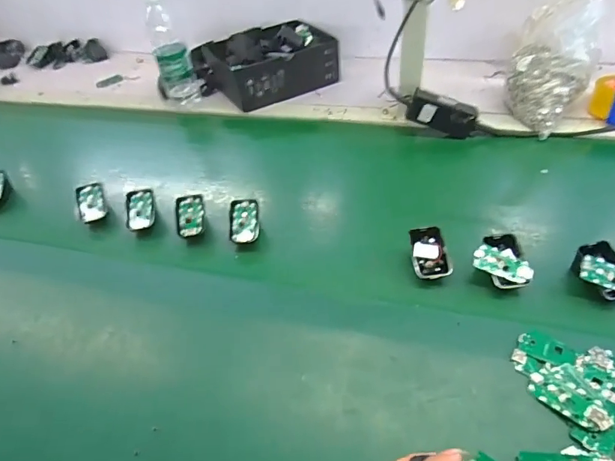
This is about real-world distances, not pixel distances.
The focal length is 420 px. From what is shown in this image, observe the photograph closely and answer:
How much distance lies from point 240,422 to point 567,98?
0.731m

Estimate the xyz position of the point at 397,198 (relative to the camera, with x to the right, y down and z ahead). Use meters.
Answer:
(0.186, -0.067, 0.876)

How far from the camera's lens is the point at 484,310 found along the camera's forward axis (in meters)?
0.505

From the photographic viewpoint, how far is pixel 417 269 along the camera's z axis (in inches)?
20.90

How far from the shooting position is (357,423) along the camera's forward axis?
0.432 metres

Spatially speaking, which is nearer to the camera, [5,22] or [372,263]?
[372,263]

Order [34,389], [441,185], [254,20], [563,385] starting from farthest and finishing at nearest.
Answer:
[254,20], [441,185], [34,389], [563,385]

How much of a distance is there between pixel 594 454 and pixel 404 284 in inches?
9.58

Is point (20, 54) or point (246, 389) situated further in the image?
point (20, 54)

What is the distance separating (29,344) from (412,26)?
0.714 metres

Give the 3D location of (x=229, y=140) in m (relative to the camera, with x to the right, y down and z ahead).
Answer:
(-0.168, -0.195, 0.912)

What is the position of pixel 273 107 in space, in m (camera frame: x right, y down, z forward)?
(-0.072, -0.262, 0.899)

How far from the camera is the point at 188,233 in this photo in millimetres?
617

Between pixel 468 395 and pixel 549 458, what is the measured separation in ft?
0.273

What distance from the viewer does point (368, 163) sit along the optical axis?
0.877 m

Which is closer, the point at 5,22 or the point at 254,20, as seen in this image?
the point at 254,20

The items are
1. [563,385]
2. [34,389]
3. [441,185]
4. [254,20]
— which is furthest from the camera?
[254,20]

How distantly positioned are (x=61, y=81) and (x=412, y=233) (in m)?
1.088

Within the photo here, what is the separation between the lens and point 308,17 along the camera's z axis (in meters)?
1.073

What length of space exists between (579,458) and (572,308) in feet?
0.591

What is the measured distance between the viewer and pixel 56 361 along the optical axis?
0.501 meters

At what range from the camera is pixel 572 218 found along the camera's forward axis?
2.379 feet

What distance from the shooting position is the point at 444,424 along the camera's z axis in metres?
0.417
